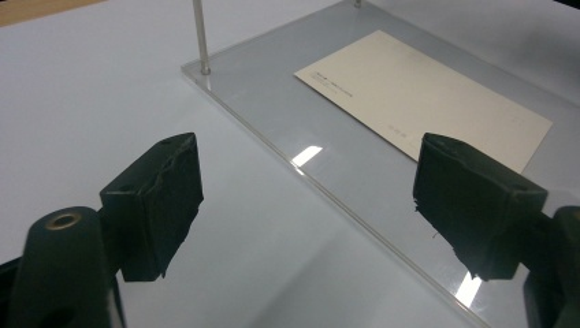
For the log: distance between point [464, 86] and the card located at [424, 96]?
50 millimeters
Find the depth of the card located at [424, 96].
262 millimeters
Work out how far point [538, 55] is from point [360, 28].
203 millimeters
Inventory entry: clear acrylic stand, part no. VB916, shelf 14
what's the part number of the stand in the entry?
Part no. VB916
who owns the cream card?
The photo can't tell me who owns it.
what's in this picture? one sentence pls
A dark two-jaw gripper is open over a pale surface, with a clear plastic sheet on it and a cream card showing some tiny print.
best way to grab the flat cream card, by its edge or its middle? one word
Edge
